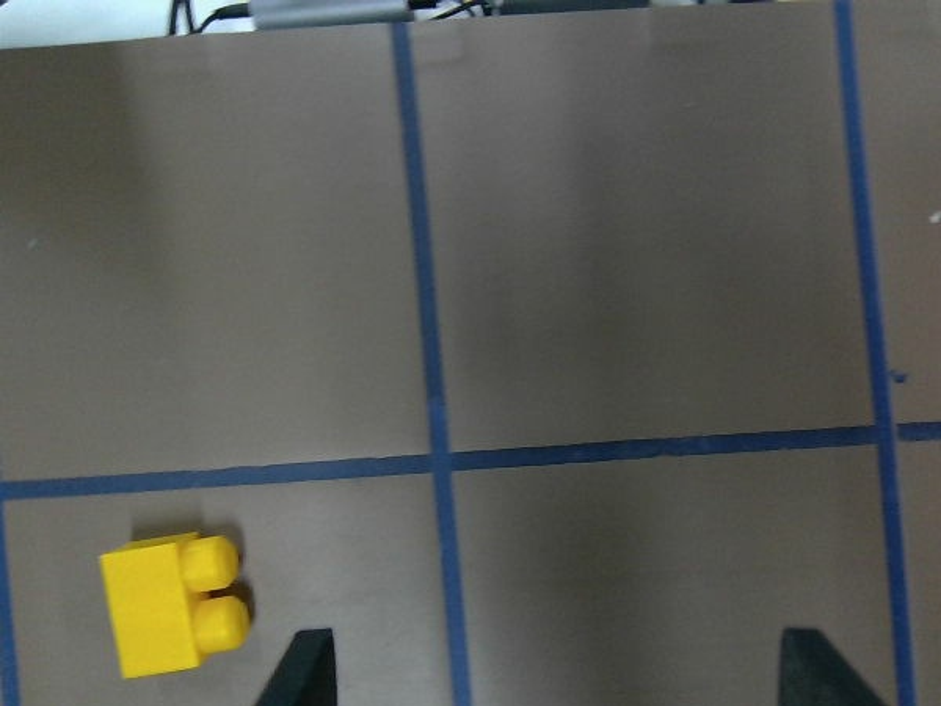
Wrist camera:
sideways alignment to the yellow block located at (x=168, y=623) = left 17.6 cm
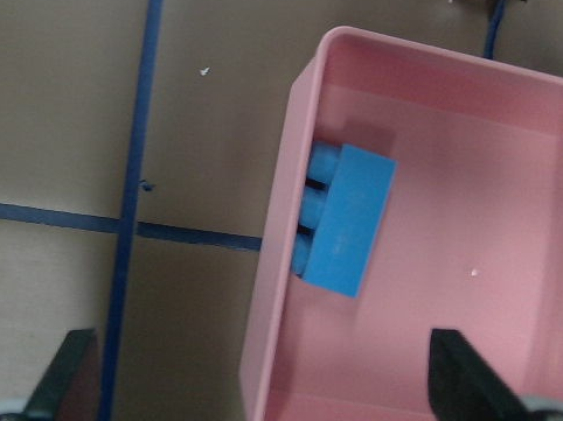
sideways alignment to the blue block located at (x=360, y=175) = right 7.6 cm
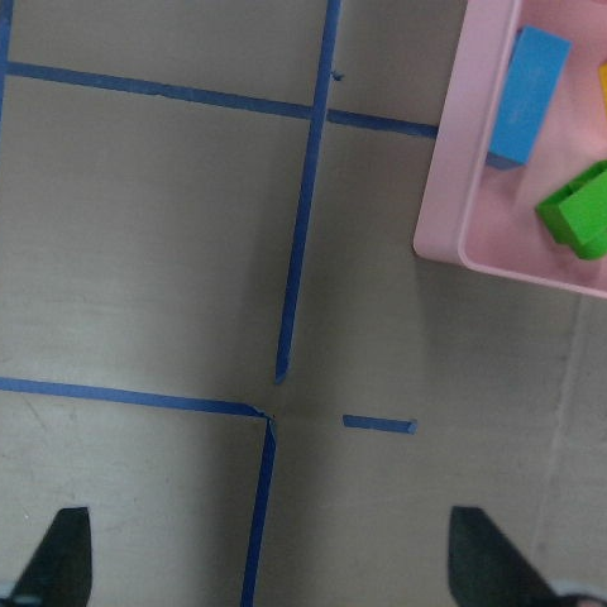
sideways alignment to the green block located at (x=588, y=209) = right 25.6 cm
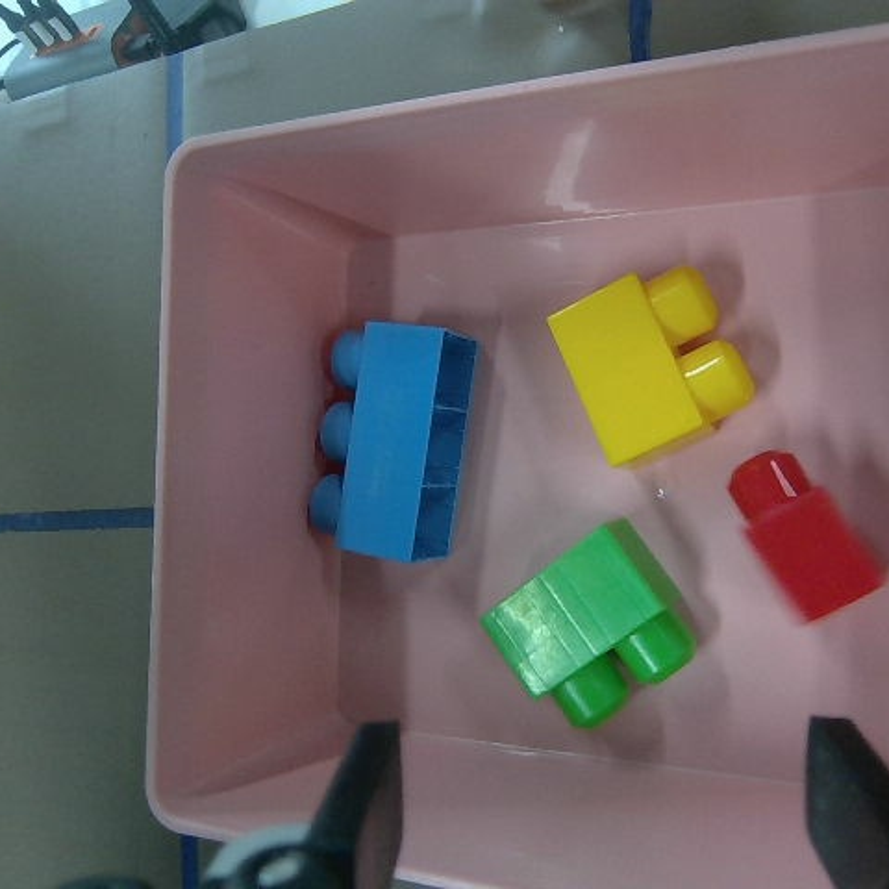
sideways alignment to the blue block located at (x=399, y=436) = left 6.9 cm
